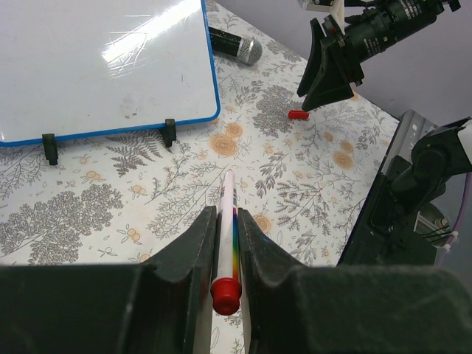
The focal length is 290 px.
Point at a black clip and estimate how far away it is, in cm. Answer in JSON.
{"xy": [49, 144], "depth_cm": 33.9}
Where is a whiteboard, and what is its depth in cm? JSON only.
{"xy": [91, 66], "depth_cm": 36.9}
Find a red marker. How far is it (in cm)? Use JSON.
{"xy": [293, 114], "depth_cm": 53.9}
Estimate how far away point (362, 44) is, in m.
0.388
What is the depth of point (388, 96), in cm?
68.6
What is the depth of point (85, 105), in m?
0.369
